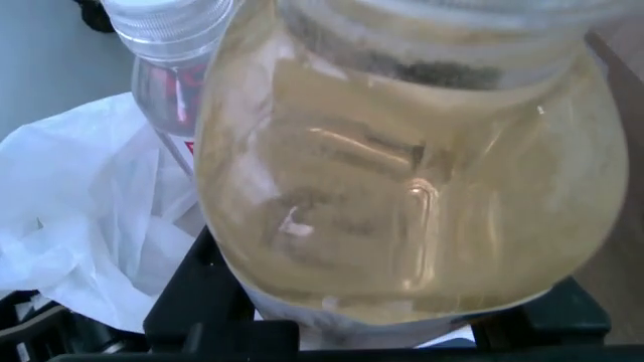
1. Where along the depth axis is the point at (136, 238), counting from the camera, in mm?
251
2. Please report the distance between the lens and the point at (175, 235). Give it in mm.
256
